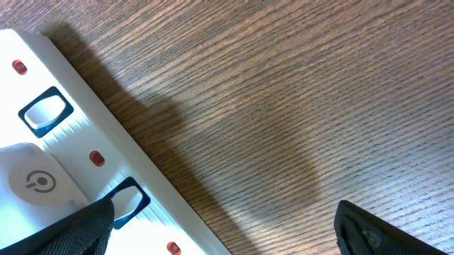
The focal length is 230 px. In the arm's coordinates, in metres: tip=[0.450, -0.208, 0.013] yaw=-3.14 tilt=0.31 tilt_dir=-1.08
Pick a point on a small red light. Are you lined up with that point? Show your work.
Small red light: at (19, 66)
Spot straight below the gripper: (231, 188)
Error right in the image ≈ -0.097 m
Error up in the image ≈ 0.060 m
Image right, in the arm's axes = (cos(yaw), sin(yaw)) = (cos(-3.14), sin(-3.14)) = (-1.000, -0.002)
Image up, in the arm's axes = (-sin(yaw), cos(yaw)) = (0.002, -1.000)
Move = error right × image right + error up × image up = -0.097 × (-1.000, -0.002) + 0.060 × (0.002, -1.000) = (0.097, -0.060) m
New position = tip + move = (0.450, -0.208) + (0.097, -0.060) = (0.547, -0.268) m
Distance to move = √(0.097² + (-0.060)²) = 0.114 m
Lined up (within 0.02 m)? 0.114 ≥ 0.02, so no
